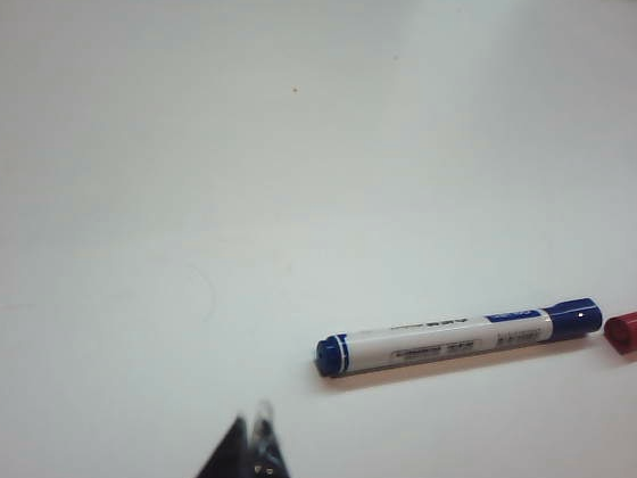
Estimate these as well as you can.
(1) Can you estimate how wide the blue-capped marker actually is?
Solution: 1.6 cm
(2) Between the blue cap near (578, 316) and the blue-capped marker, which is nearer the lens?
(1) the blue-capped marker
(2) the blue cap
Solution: (1) the blue-capped marker
